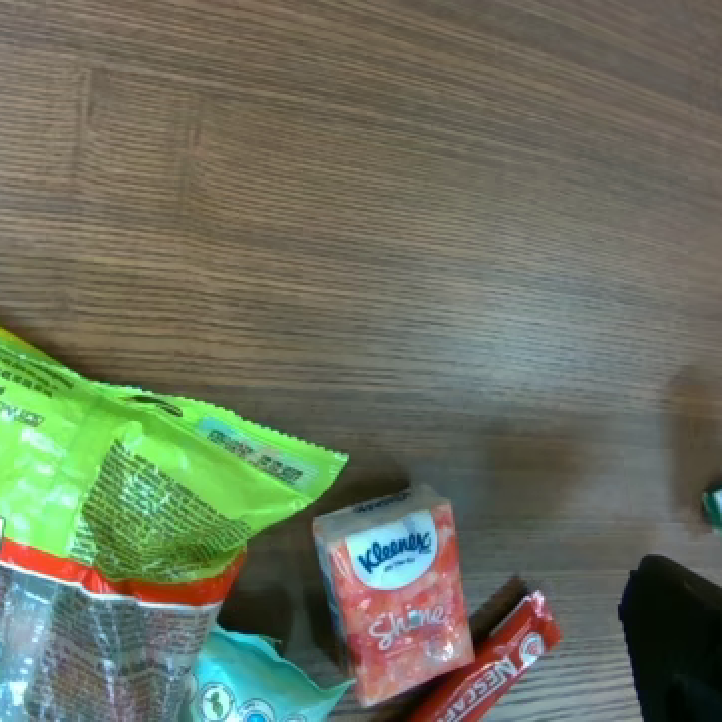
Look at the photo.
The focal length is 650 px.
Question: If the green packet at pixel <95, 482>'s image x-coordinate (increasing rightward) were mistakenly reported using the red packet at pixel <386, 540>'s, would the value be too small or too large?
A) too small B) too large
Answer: B

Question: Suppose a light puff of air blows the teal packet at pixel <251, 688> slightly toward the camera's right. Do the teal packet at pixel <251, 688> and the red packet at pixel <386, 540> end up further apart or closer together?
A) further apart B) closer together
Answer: B

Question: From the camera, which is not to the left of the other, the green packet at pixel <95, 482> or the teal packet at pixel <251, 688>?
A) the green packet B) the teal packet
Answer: B

